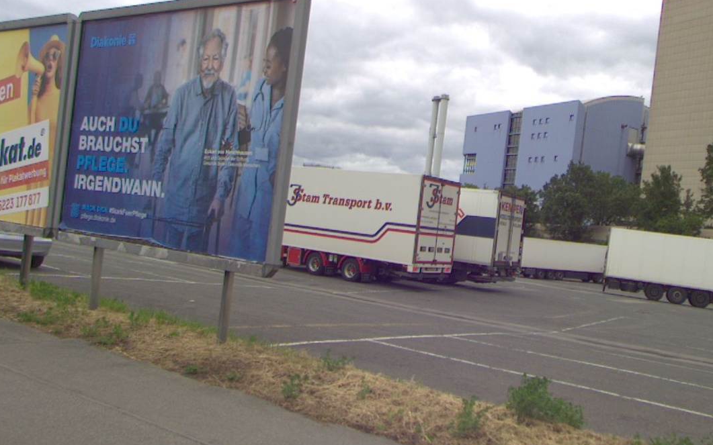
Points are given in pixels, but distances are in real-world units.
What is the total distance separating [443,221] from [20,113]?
649 inches

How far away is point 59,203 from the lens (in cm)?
873

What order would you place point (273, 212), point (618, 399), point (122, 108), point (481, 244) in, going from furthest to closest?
point (481, 244) → point (122, 108) → point (618, 399) → point (273, 212)

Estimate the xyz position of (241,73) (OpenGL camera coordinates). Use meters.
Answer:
(-1.15, 1.47, -7.04)

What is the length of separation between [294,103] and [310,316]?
6.57m

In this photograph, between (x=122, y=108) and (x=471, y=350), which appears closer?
(x=122, y=108)

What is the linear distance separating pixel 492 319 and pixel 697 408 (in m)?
10.8

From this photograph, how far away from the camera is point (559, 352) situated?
11697 mm

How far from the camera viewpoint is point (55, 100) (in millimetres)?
9021

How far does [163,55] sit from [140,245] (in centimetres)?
209

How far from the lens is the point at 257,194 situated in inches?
265

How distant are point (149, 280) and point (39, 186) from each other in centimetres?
680

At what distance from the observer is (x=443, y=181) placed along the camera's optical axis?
23689 millimetres

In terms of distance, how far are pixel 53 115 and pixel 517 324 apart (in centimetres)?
1265

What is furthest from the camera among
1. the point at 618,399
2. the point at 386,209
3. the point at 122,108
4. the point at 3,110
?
the point at 386,209

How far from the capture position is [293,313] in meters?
12.8

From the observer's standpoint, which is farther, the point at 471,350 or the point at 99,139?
the point at 471,350

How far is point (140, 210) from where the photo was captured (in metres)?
7.86

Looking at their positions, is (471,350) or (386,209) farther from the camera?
(386,209)

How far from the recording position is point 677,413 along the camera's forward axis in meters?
7.24

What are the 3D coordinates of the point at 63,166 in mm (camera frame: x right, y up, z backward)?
(-3630, 663, -8789)

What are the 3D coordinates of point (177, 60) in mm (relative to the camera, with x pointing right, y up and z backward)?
(-1941, 1710, -7661)

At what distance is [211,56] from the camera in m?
7.34
